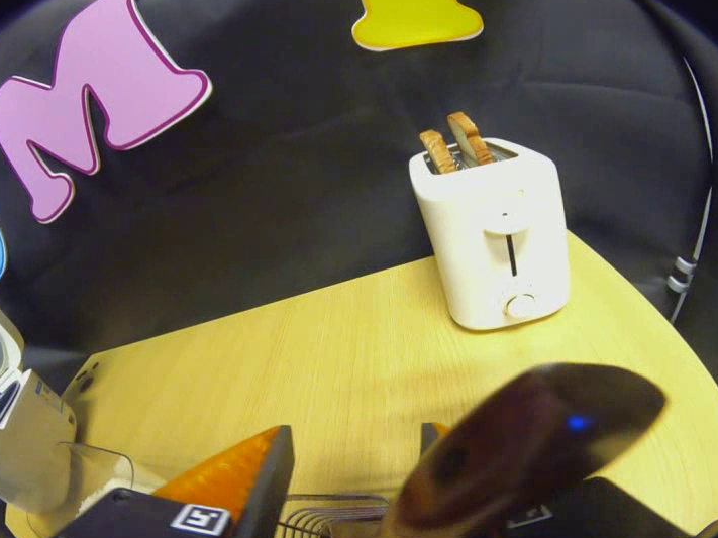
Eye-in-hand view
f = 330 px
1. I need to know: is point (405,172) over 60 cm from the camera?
no
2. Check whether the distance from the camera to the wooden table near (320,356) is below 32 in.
yes
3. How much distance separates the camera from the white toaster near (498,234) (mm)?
Its depth is about 218 mm.
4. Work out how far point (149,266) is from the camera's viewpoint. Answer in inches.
16.6 in or so.
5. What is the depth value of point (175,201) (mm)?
I'd say 353 mm.
